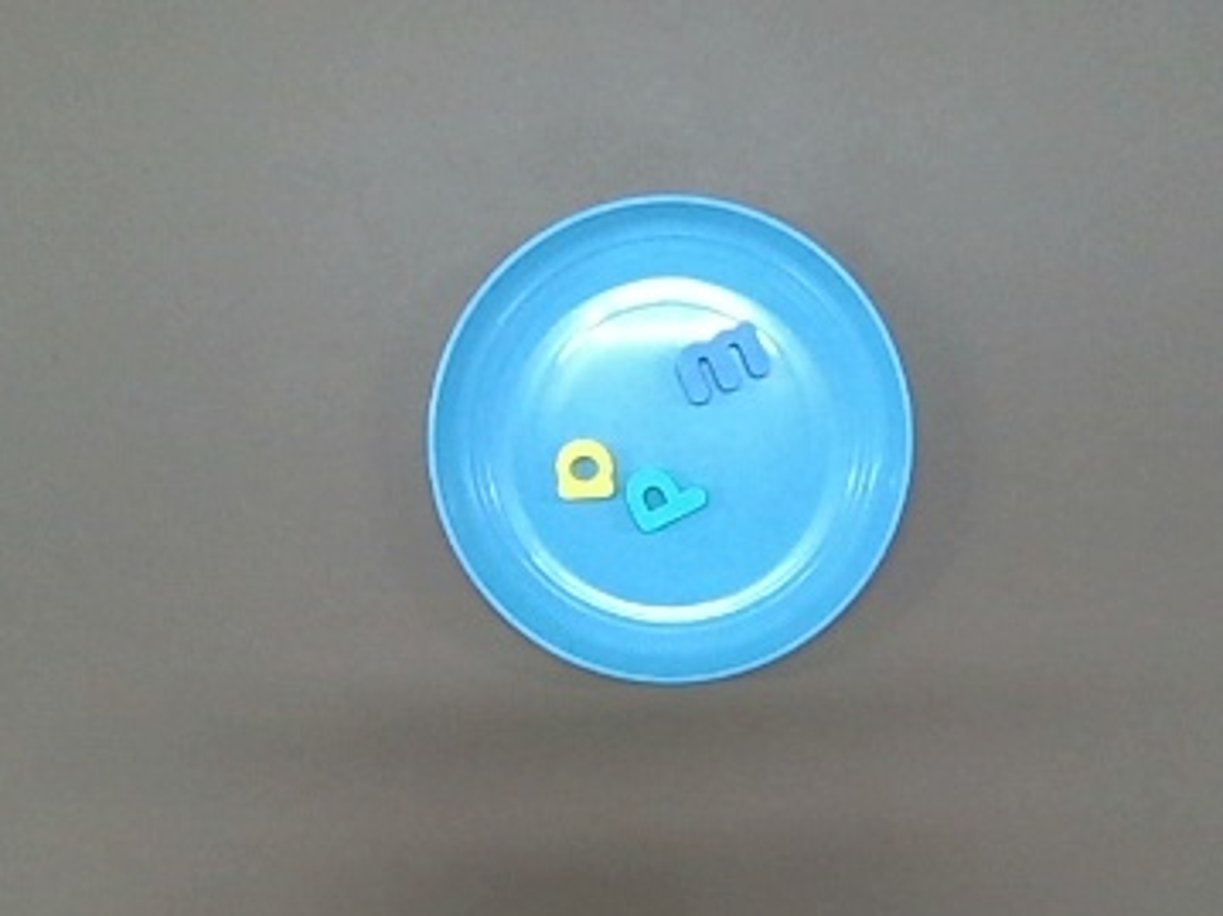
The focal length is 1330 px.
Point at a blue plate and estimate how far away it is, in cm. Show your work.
Pixel: (669, 403)
Opposite edges: (671, 199), (671, 682)
Size in the image = 682 − 199 = 483 px
Physical size ≈ 19.6 cm
Distance = focal length × physical size / size in the image = 1330 × 19.6 / 483 = 54.0 cm
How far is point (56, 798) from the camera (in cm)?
58.7
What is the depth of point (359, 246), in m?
0.549
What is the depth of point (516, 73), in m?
0.538
